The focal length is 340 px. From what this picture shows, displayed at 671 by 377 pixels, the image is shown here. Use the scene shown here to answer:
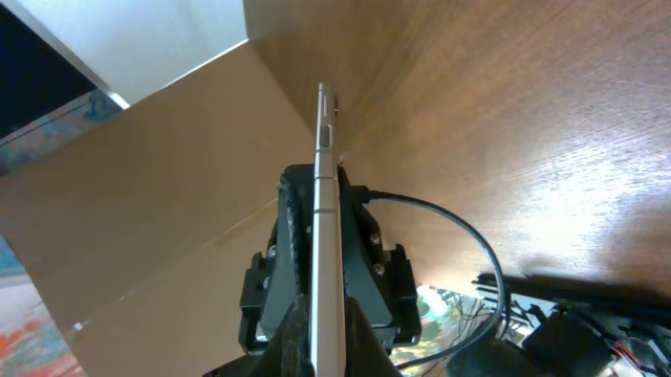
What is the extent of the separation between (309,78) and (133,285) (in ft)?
2.077

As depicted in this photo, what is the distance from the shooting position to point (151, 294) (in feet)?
2.630

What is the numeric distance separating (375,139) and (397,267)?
42.6 centimetres

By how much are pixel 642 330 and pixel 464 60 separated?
290 millimetres

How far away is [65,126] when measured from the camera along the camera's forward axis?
0.847 metres

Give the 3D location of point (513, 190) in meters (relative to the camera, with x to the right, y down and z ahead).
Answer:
(0.204, 0.003, 0.382)

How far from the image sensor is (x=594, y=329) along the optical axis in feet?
1.118

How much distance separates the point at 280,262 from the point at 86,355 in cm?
88.1

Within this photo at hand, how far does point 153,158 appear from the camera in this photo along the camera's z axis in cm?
85.8

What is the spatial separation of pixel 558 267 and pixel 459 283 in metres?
0.283

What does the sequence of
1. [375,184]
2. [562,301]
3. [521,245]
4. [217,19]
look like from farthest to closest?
[217,19] > [375,184] > [521,245] > [562,301]

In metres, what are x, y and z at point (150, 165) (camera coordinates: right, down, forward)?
(-0.459, -0.055, 0.853)

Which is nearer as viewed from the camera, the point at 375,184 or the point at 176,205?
the point at 375,184

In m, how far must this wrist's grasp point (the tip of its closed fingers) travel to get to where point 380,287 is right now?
0.084

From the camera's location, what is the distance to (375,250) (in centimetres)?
19.6

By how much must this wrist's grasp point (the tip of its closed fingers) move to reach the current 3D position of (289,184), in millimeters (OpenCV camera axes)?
(-20, -36, 63)

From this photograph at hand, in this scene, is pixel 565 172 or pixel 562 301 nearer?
pixel 565 172

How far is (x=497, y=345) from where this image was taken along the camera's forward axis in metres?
0.355

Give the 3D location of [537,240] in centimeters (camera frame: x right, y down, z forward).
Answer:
(23.9, 6.2, 39.5)

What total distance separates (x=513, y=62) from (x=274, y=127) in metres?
0.697

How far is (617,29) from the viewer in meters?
0.214

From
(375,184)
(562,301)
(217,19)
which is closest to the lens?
(562,301)

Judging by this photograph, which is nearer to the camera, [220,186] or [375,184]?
[375,184]

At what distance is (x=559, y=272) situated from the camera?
1.297 feet

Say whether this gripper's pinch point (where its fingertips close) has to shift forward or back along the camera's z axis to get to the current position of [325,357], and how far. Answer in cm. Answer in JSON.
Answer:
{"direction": "back", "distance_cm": 3.2}

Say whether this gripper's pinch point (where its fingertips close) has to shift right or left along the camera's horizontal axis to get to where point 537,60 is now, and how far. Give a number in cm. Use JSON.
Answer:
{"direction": "right", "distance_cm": 16.4}

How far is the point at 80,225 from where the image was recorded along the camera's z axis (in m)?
0.808
